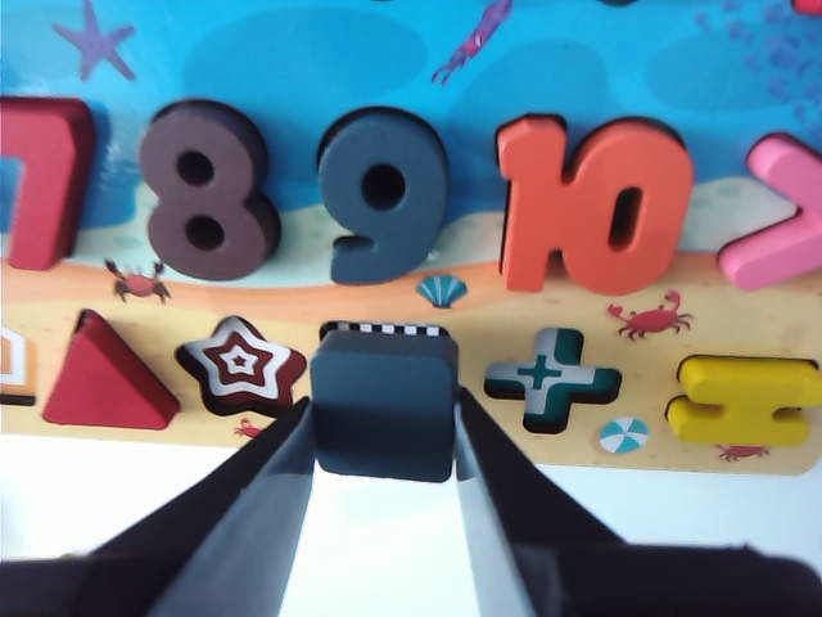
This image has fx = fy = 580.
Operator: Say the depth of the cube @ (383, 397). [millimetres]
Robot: About 117 mm
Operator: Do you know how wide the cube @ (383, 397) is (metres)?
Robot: About 0.029 m
